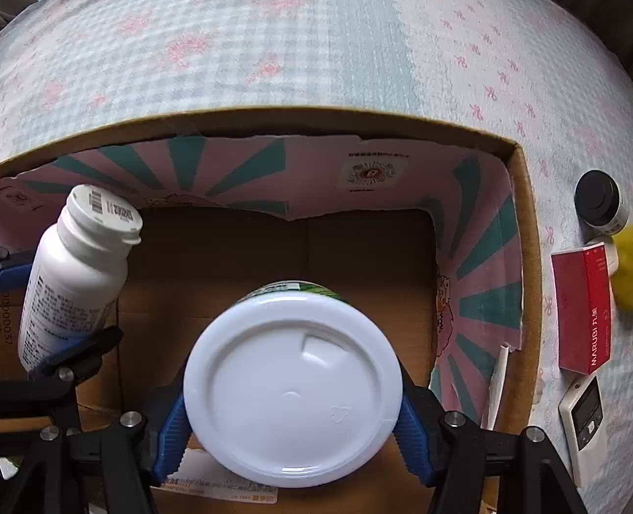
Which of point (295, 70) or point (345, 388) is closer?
point (345, 388)

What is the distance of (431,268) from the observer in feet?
0.63

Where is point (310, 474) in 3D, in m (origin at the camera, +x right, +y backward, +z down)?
(-0.001, -0.078, 0.069)

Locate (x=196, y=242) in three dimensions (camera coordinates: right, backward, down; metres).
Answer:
(-0.081, -0.192, -0.011)

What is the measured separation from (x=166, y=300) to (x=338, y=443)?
0.15 m

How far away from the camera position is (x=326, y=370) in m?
0.08

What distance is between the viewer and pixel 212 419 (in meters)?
0.08

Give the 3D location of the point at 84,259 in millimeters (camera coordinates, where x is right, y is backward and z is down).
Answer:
(-98, -99, -1)

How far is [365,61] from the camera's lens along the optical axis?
9.05 inches

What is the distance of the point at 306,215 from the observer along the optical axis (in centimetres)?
19.5

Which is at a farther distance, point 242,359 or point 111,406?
point 111,406

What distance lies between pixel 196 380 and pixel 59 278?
0.265ft

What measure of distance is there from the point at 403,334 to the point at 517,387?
94mm

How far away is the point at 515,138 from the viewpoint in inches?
8.37

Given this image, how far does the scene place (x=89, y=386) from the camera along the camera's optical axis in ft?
0.58

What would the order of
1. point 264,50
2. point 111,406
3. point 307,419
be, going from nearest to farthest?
point 307,419 < point 111,406 < point 264,50

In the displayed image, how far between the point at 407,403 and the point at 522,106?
0.30 m

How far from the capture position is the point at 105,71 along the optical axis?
21.1cm

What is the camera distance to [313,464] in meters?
0.08

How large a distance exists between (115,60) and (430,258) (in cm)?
35.8

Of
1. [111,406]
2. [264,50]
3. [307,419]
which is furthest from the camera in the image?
[264,50]

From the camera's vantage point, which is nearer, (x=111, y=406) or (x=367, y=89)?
(x=111, y=406)

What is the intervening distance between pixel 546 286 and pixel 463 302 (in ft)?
0.39
